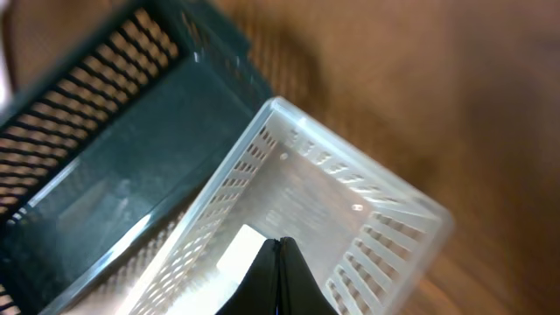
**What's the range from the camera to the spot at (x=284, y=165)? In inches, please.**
10 inches.

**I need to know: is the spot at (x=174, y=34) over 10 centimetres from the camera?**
Yes.

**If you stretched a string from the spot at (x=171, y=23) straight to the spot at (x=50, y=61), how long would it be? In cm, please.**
16 centimetres.

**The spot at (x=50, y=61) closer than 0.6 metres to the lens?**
Yes.

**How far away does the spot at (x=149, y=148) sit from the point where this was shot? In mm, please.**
263 millimetres.

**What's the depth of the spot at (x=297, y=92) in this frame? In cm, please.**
26 centimetres.

